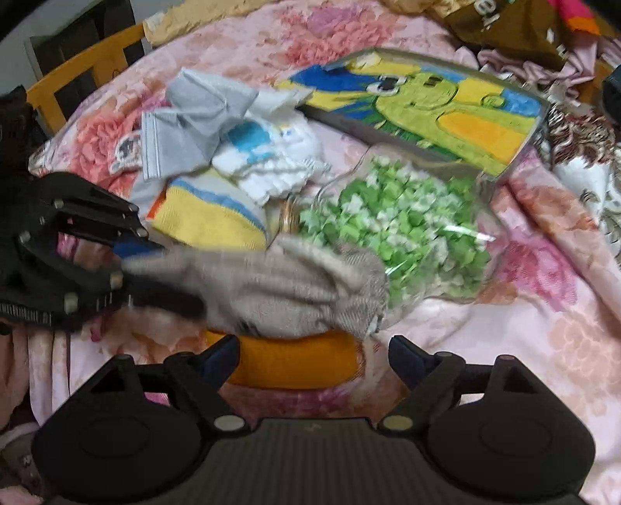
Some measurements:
camera to pixel <495, 233> distance pls
No need to be exact. Don't use digits. Seventeen centimetres.
Pixel <108, 86> further away than pixel <176, 119>? Yep.
Depth comparison between pixel <326, 438> and pixel <273, 176>: which is farther? Pixel <273, 176>.
From where this photo was taken, how far away is pixel <456, 350>? No need to be exact. Don't use digits. Sixteen centimetres.
